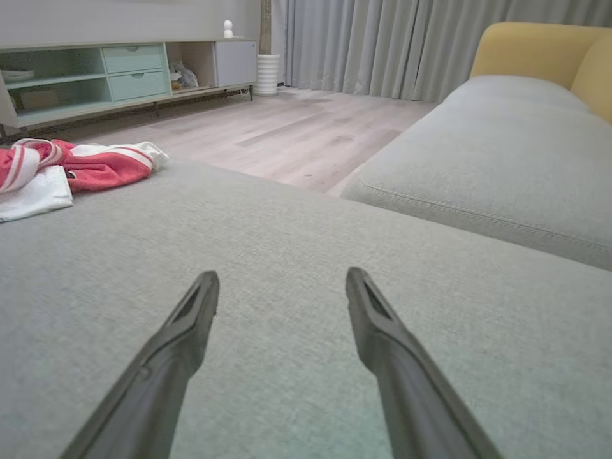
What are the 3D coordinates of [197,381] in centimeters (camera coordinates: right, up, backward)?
(-5.5, -7.8, -15.1)

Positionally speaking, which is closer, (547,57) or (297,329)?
(297,329)

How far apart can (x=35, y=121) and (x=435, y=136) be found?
1.932 m

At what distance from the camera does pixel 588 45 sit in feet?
6.639

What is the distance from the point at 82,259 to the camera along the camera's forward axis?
23.3 cm

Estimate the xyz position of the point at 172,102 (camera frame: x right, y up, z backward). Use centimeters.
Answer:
(-119.9, 113.6, -280.6)

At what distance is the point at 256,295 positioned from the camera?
0.206m

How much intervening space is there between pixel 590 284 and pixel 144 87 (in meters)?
2.429

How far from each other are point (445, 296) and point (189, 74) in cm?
284.7

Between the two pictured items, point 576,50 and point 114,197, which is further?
point 576,50

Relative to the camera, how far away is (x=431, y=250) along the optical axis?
276mm

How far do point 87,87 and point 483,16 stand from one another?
3.249m

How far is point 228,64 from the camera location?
104.13 inches

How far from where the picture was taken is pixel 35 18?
1690 mm

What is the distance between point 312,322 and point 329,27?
13.225ft

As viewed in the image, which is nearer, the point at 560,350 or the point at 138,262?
the point at 560,350

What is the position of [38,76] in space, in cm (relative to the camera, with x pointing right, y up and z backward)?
(-157.4, 90.9, -174.3)

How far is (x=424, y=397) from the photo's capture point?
2.51 inches

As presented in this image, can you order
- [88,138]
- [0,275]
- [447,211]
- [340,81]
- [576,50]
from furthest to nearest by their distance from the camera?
[340,81]
[576,50]
[88,138]
[447,211]
[0,275]

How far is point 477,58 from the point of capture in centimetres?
240.6

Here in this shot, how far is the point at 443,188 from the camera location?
0.496 m

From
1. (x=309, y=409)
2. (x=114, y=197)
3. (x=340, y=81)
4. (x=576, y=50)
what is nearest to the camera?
(x=309, y=409)

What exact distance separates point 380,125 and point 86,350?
2.481 metres
